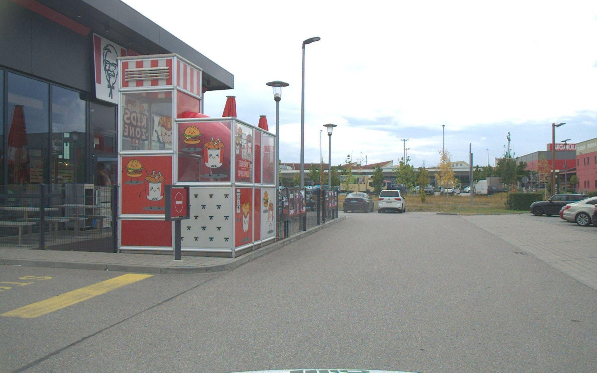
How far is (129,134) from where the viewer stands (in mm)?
10228

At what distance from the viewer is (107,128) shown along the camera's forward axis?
16924 mm

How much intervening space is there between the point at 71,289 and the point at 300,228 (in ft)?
32.1

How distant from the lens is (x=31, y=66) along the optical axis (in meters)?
13.3

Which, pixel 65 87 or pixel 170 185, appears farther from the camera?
pixel 65 87

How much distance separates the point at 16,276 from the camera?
26.0ft

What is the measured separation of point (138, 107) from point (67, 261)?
3.47m

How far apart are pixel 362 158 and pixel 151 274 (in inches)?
2689

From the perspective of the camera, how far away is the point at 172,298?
21.8ft

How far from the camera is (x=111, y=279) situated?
7787 mm

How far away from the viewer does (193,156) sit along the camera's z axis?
34.3 ft

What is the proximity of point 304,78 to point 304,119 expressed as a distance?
1.28 meters

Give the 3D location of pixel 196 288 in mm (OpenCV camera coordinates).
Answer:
(-1526, 1434, 7196)

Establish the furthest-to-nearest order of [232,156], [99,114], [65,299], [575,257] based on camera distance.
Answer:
[99,114], [575,257], [232,156], [65,299]

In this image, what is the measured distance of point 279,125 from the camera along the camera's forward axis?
13777 millimetres

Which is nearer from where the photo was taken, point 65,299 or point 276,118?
point 65,299

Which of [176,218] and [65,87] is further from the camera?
[65,87]

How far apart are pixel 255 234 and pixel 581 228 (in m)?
16.3

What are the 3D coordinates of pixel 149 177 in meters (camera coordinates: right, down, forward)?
(-3.03, -0.10, 9.86)

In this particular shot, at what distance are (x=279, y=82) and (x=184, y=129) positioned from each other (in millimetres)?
4474

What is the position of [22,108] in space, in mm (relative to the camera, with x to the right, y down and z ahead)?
(-10370, -2657, 18561)

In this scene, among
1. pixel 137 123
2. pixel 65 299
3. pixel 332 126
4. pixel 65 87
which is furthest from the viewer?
pixel 332 126

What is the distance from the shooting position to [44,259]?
9.08 metres
